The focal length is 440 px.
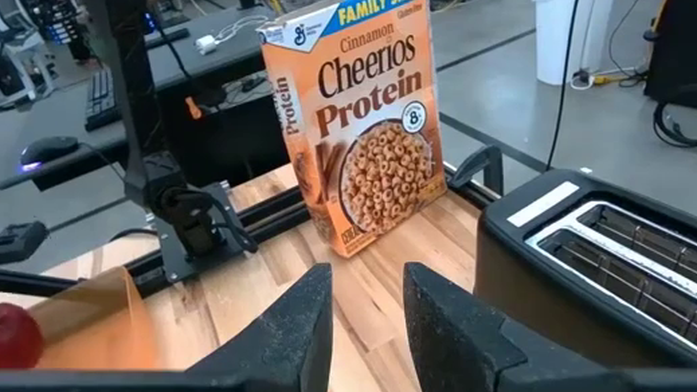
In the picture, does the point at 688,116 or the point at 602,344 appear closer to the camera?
the point at 602,344

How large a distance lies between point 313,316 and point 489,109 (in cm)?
264.4

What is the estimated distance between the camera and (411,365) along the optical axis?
17.57 inches

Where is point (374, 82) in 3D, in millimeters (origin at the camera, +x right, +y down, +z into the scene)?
(30, -134, 521)

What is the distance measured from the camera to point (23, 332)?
18.87 inches

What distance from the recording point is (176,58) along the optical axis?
1009mm

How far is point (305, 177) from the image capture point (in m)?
0.516

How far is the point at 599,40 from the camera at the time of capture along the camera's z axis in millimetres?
2501

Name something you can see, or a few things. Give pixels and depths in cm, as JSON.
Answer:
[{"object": "apple", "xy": [3, 340], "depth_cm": 46.1}]

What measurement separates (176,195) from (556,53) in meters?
2.501

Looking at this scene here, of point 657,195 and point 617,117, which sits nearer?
point 657,195

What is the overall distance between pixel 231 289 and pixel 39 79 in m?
3.913

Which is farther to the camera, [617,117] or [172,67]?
[617,117]

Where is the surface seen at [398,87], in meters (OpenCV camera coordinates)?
(0.061, -0.134, 0.547)

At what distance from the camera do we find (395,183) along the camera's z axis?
59.6 cm

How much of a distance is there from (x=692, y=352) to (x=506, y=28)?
12.116ft

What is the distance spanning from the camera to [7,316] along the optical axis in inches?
18.64

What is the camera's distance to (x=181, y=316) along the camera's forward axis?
0.563 meters
